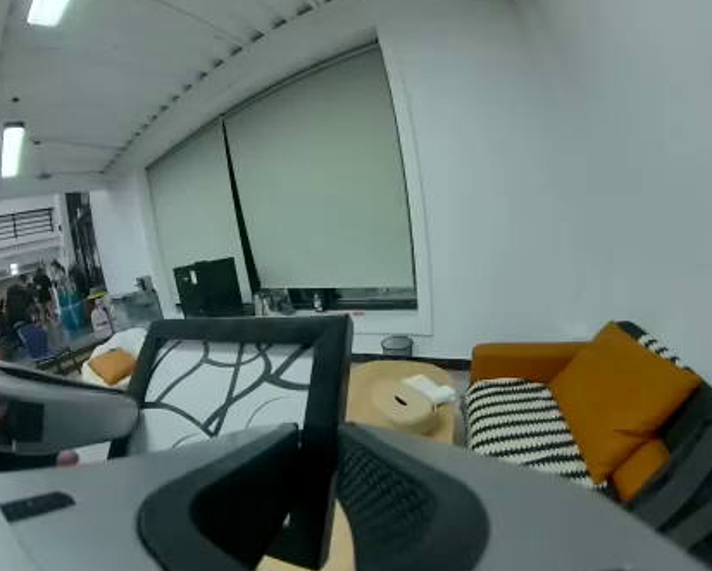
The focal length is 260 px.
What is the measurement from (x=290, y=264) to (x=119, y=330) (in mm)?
3083

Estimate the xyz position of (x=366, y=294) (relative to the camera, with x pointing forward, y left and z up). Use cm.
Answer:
(242.7, -9.9, -8.0)

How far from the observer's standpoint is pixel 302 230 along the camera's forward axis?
2.24 metres

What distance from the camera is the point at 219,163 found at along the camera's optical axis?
2435 millimetres

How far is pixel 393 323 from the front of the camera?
6.410 feet

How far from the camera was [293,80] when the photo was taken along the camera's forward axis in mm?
1925

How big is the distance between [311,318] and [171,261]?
3.94 m

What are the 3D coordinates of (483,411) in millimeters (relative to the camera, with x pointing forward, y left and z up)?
(891, -495, -466)

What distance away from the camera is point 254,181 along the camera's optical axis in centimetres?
233.6

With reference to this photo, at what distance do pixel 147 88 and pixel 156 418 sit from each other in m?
3.25

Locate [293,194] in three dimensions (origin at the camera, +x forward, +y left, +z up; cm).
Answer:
(219.6, 53.4, 81.9)

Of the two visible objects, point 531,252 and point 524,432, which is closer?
point 524,432

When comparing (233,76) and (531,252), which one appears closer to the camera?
(531,252)

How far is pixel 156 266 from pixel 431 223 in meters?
3.65

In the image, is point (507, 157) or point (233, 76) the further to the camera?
point (233, 76)

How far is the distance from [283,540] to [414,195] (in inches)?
71.52

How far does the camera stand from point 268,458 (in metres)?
0.08

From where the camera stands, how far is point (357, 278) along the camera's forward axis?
212.7cm

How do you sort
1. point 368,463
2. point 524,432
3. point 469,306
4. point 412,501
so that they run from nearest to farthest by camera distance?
point 412,501
point 368,463
point 524,432
point 469,306

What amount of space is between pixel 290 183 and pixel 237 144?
0.85 m

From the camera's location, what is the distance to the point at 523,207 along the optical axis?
4.694 feet

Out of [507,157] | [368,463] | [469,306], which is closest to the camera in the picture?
[368,463]

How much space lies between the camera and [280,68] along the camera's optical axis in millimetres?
1834
